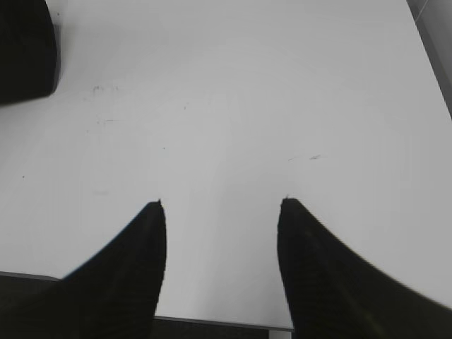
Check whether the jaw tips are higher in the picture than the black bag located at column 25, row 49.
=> no
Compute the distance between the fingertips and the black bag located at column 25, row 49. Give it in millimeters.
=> 408 mm
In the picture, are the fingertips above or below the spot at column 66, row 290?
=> above
